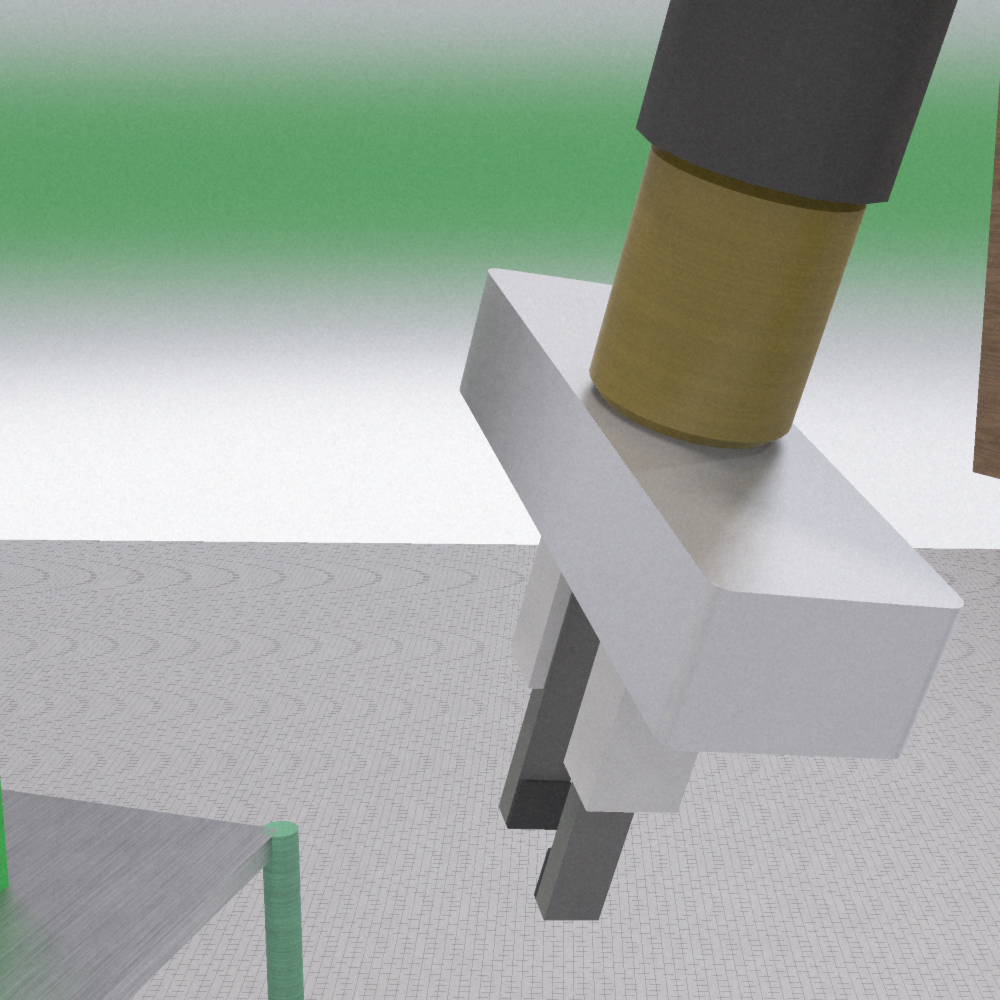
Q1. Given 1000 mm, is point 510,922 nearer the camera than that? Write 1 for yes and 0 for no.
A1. 0

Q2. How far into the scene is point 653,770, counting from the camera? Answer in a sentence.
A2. The camera is 342 mm from point 653,770.

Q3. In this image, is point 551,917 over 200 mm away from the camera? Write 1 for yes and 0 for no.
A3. 1

